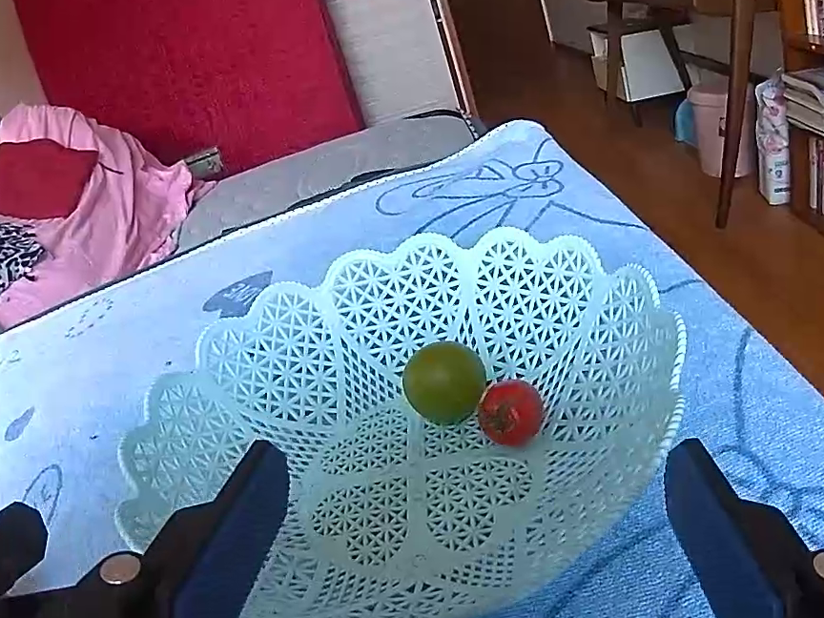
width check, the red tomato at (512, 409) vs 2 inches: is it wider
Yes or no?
No.

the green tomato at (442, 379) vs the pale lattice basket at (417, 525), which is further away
The green tomato.

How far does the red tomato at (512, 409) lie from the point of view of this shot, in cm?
22.4 centimetres.

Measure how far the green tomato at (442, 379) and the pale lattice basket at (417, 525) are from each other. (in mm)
64 millimetres.

